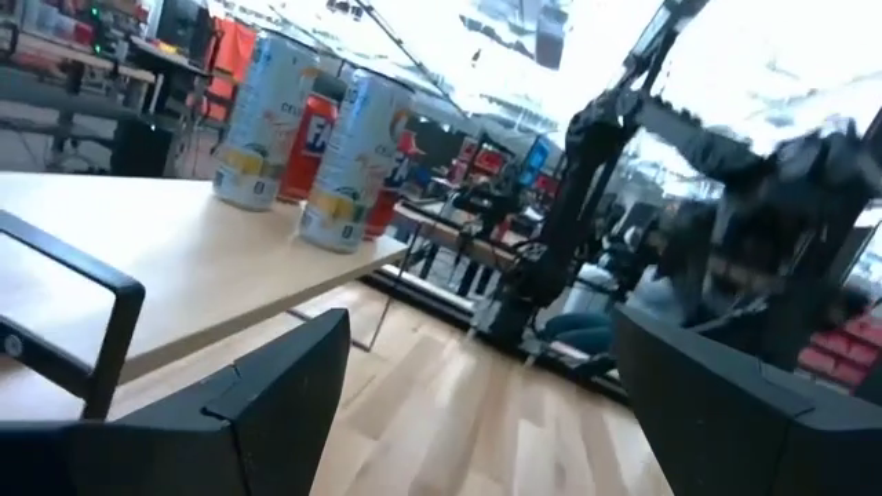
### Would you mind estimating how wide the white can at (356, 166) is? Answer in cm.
5.6 cm

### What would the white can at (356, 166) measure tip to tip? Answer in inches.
6.0 in

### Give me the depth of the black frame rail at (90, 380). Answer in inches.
6.0 in

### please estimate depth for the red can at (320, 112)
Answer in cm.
47.4 cm

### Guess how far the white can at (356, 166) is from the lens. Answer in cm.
37.7 cm

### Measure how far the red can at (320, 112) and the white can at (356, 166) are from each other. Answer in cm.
13.6 cm

